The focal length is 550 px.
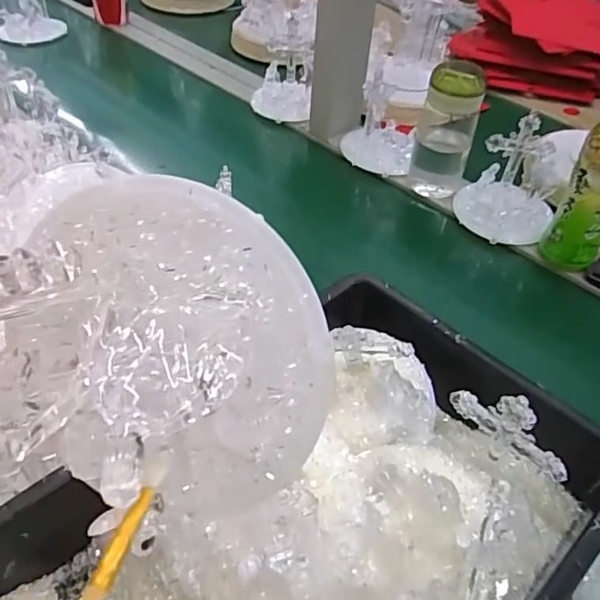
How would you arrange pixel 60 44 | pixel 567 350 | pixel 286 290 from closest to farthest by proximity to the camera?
pixel 286 290
pixel 567 350
pixel 60 44

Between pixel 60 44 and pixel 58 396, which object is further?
pixel 60 44

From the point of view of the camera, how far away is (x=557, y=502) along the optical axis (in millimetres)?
420

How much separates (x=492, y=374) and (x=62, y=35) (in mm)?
1121

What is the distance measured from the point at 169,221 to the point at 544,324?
24.01 inches

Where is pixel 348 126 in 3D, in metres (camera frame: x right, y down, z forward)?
(0.079, -0.281, 0.888)

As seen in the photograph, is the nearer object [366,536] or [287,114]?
[366,536]

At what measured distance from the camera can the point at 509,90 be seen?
1032 millimetres

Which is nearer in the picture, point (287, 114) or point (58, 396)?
point (58, 396)

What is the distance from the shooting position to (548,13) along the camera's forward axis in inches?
41.96

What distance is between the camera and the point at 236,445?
0.648 ft

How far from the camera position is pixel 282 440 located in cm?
19.6

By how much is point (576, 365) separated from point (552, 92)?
0.59 m

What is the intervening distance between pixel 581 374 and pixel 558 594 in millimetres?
386

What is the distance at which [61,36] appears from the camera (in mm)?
1148

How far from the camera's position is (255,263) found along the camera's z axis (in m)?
0.19

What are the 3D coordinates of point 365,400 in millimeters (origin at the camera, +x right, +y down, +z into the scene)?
(53, 81, 444)

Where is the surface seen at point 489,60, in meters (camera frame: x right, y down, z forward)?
(0.363, -0.459, 1.054)

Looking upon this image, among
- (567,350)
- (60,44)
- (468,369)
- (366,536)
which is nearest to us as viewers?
(366,536)

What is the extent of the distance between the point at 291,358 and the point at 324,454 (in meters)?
0.16

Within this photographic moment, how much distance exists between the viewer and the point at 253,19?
1.06m

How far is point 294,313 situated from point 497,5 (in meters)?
1.12

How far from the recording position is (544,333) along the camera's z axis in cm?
68.4
